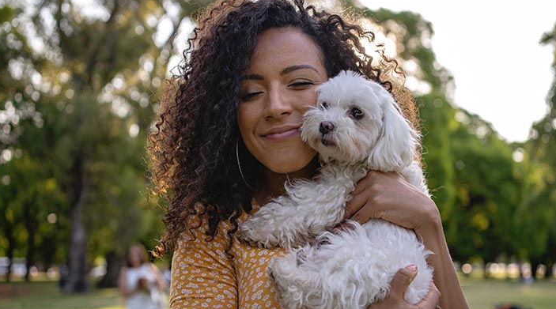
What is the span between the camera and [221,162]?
2635 mm

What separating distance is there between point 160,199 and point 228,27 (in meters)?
1.08

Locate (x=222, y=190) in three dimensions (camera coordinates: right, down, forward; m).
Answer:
(-0.22, 0.14, 2.65)

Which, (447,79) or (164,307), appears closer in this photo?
(164,307)

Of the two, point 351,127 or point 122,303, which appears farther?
point 122,303

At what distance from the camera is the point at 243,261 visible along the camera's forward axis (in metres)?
2.40

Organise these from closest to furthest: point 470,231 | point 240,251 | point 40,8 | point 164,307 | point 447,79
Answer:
point 240,251 → point 164,307 → point 40,8 → point 447,79 → point 470,231

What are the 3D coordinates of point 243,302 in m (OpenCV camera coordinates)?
(-0.12, 0.50, 2.30)

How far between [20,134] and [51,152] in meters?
1.42

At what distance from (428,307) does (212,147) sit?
1.01 m

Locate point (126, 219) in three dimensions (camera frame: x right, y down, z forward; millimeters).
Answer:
(-6632, 2831, 29899)

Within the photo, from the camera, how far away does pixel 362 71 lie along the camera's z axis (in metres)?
2.94

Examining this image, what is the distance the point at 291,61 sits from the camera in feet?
8.27

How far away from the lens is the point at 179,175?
2818mm

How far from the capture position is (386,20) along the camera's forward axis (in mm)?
33494

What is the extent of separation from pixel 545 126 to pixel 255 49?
19.9 meters

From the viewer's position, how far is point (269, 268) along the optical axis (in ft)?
7.82

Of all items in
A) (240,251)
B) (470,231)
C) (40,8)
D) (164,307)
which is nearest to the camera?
(240,251)

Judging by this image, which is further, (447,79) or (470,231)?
(470,231)

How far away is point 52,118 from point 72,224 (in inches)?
257

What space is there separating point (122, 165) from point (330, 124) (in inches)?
1068

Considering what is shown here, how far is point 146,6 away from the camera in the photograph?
2830 centimetres

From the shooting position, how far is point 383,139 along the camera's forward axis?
269cm
